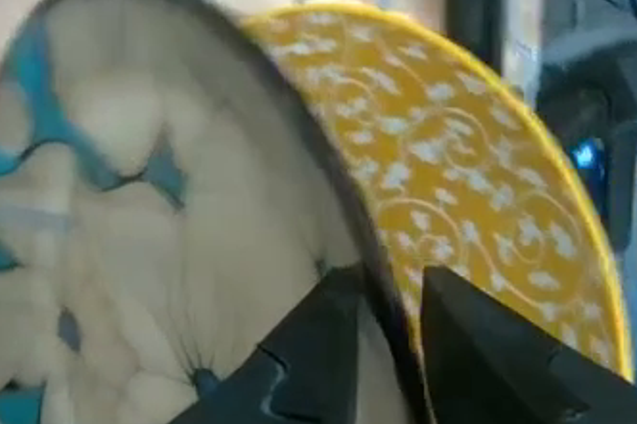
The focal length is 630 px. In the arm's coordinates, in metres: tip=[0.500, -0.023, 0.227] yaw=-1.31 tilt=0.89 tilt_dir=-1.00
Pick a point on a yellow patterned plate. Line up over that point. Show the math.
Yellow patterned plate: pixel (482, 210)
Going straight down, the gripper lands at: (236, 253)
Gap right in the image ≈ 0.074 m
Gap up in the image ≈ 0.003 m
Image right, in the arm's axes = (cos(yaw), sin(yaw)) = (cos(-1.31), sin(-1.31)) = (0.258, -0.966)
Image up, in the arm's axes = (-sin(yaw), cos(yaw)) = (0.966, 0.258)
Move = gap right × image right + gap up × image up = 0.074 × (0.258, -0.966) + 0.003 × (0.966, 0.258) = (0.022, -0.071) m
Target = tip + move = (0.500, -0.023) + (0.022, -0.071) = (0.522, -0.094) m
Length of the move = √(0.022² + (-0.071)²) = 0.074 m
Lined up before moving (within 0.02 m)? 0.074 ≥ 0.02, so no
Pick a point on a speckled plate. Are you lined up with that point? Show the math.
Speckled plate: pixel (148, 133)
Going straight down, the gripper lands at: (236, 253)
Gap right in the image ≈ 0.004 m
Gap up in the image ≈ 0.025 m
Image right, in the arm's axes = (cos(yaw), sin(yaw)) = (cos(-1.31), sin(-1.31)) = (0.258, -0.966)
Image up, in the arm's axes = (-sin(yaw), cos(yaw)) = (0.966, 0.258)
Move = gap right × image right + gap up × image up = 0.004 × (0.258, -0.966) + 0.025 × (0.966, 0.258) = (0.025, 0.003) m
Target = tip + move = (0.500, -0.023) + (0.025, 0.003) = (0.525, -0.020) m
Length of the move = √(0.025² + 0.003²) = 0.025 m
Lined up (within 0.02 m)? 0.025 ≥ 0.02, so no
